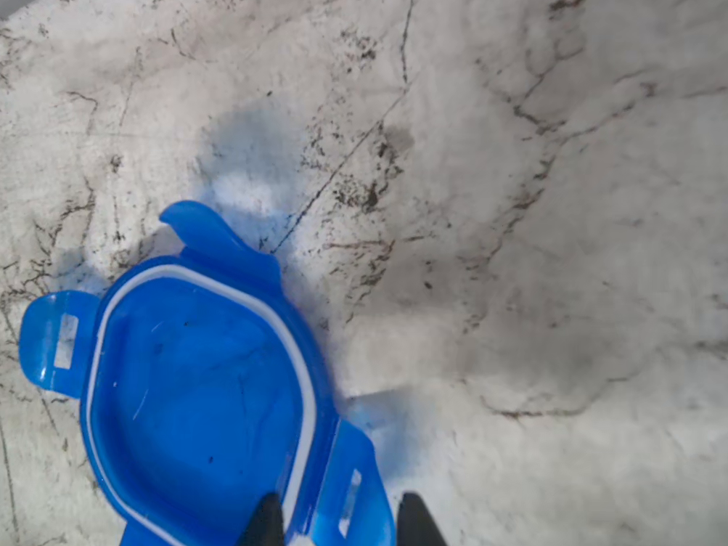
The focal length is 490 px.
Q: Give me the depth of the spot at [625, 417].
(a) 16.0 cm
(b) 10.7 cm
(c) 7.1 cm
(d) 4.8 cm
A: (b) 10.7 cm
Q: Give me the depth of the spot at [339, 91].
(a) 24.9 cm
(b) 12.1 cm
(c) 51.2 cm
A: (b) 12.1 cm
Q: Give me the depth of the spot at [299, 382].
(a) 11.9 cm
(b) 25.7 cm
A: (a) 11.9 cm
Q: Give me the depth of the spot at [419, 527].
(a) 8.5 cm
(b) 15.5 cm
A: (a) 8.5 cm
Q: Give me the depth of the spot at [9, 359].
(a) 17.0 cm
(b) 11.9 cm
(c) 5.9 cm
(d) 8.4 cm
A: (a) 17.0 cm
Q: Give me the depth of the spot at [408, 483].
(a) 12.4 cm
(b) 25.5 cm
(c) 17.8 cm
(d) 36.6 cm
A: (a) 12.4 cm
